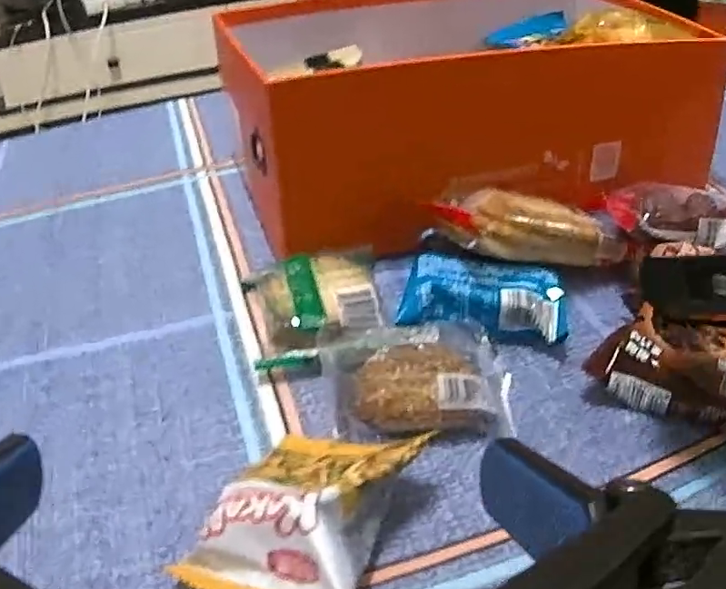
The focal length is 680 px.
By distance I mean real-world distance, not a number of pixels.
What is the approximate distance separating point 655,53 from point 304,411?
0.265 meters

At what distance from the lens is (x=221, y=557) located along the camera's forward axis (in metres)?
0.192

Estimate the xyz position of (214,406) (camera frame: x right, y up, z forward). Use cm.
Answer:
(-6.1, -4.7, 27.3)

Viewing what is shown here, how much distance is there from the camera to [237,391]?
28.0cm

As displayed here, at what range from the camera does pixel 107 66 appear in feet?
4.775

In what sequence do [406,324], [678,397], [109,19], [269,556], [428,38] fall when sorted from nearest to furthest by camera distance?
1. [269,556]
2. [678,397]
3. [406,324]
4. [428,38]
5. [109,19]

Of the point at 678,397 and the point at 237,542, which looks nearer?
the point at 237,542

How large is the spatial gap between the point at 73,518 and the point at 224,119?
37.2cm

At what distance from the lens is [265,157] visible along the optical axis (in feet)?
1.041

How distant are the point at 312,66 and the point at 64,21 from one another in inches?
52.56

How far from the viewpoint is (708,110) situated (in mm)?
371

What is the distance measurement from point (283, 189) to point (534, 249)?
11.9cm

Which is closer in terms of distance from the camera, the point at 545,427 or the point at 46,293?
the point at 545,427

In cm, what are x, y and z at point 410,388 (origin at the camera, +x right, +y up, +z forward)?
(1.8, -3.4, 24.7)

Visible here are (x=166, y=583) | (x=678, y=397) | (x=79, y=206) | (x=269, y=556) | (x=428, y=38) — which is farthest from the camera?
(x=428, y=38)

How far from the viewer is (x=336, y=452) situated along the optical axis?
24.2 cm

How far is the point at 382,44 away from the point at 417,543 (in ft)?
1.153

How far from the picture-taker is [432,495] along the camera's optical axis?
0.772 feet

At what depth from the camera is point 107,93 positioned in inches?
58.71

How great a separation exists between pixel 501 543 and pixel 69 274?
0.270 m

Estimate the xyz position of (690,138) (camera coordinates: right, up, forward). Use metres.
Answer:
(0.205, 0.094, 0.378)

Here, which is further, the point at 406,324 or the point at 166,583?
the point at 406,324

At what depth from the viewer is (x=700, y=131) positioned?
377mm
